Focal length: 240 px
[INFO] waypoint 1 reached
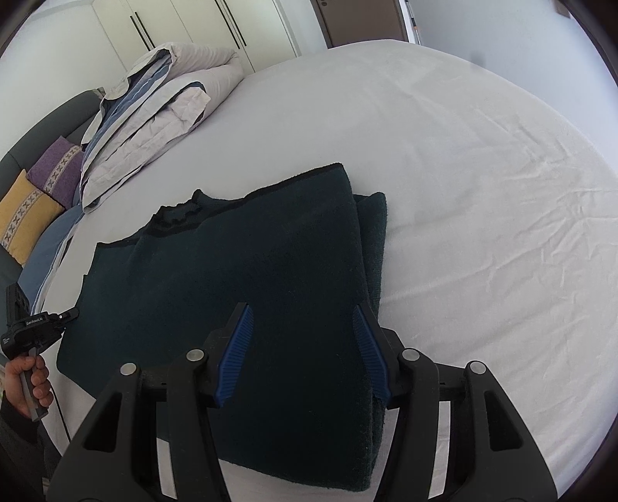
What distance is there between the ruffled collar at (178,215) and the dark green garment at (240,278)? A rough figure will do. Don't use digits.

eighteen centimetres

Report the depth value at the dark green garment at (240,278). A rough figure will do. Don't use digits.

eighteen centimetres

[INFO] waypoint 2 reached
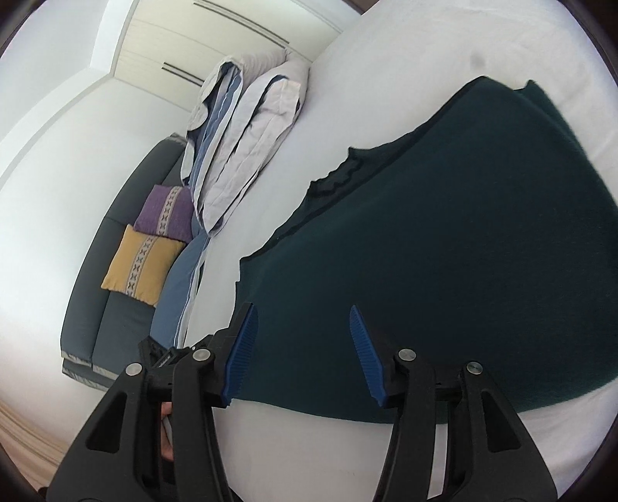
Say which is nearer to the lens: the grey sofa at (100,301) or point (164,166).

the grey sofa at (100,301)

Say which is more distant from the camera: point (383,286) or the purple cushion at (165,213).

the purple cushion at (165,213)

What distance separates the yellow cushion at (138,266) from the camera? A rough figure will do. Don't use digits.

one hundred seventeen centimetres

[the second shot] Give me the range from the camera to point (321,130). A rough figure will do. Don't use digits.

forty-five centimetres

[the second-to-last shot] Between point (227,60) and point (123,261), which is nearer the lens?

point (123,261)

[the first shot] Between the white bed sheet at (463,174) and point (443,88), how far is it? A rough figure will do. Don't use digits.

twenty-seven centimetres

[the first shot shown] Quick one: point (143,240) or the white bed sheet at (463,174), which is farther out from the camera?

point (143,240)

